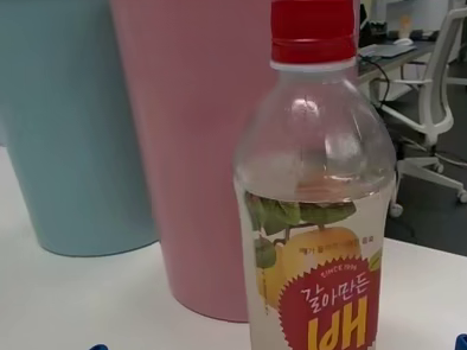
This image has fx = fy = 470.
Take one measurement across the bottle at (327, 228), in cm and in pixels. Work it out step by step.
Real span ≈ 5.9 cm
Edges: (241, 228), (384, 228)
Span in the image = 384 - 241 = 143 px
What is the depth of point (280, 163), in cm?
17.1
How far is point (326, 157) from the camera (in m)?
0.168
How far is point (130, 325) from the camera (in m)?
0.329
